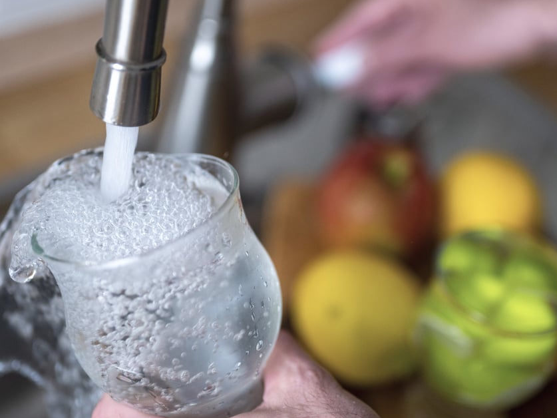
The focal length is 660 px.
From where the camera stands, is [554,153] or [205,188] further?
[554,153]

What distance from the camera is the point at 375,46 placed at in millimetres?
586

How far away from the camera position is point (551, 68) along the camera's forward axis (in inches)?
30.0

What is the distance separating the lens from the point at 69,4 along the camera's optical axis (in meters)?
0.72

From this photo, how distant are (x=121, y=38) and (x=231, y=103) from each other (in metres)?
0.26

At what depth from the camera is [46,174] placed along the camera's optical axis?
244 millimetres

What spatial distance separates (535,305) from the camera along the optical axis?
0.40 meters

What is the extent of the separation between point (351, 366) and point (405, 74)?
31 centimetres

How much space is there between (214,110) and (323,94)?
0.14m

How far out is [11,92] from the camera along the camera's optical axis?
2.05ft

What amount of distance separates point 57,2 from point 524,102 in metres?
0.51

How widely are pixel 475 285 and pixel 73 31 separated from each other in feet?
1.67

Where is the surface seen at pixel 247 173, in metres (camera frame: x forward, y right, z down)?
(0.66, -0.03, -0.04)

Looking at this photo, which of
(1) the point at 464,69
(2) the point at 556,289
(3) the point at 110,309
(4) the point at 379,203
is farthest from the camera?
(1) the point at 464,69

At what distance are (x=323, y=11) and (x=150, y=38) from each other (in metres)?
0.62

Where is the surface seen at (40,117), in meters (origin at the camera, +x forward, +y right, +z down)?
(0.61, -0.22, -0.08)

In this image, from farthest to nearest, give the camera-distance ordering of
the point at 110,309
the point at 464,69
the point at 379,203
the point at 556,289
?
1. the point at 464,69
2. the point at 379,203
3. the point at 556,289
4. the point at 110,309

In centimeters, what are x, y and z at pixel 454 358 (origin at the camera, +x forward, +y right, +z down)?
(40, 10, 9)

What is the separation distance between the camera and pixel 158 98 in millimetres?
227

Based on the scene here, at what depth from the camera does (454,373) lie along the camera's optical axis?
0.40 meters

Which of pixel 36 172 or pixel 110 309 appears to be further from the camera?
pixel 36 172

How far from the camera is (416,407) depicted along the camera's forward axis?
1.39ft

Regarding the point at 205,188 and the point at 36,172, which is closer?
the point at 205,188
